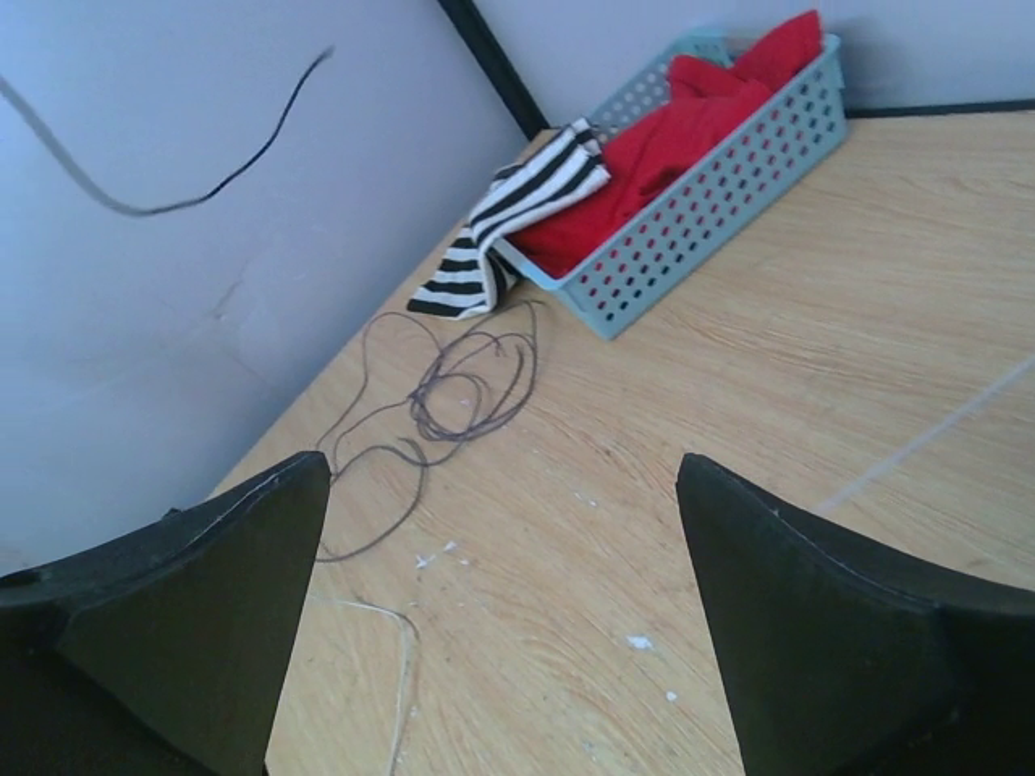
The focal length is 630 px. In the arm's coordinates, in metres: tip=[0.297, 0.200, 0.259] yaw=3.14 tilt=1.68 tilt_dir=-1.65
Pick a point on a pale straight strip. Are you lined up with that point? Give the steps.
Pale straight strip: at (878, 469)
Going straight down, the gripper lands at: (817, 754)
Offset right in the picture ≈ 0.078 m
Offset up in the picture ≈ 0.129 m
Picture right, in the arm's axes = (cos(yaw), sin(yaw)) = (cos(3.14), sin(3.14)) = (-1.000, 0.002)
Picture up, in the arm's axes = (-sin(yaw), cos(yaw)) = (-0.002, -1.000)
Move = offset right × picture right + offset up × picture up = 0.078 × (-1.000, 0.002) + 0.129 × (-0.002, -1.000) = (-0.078, -0.129) m
New position = tip + move = (0.297, 0.200) + (-0.078, -0.129) = (0.219, 0.071) m
Length of the move = √((-0.078)² + (-0.129)²) = 0.151 m
Lined up (within 0.02 m)? 0.151 ≥ 0.02, so no
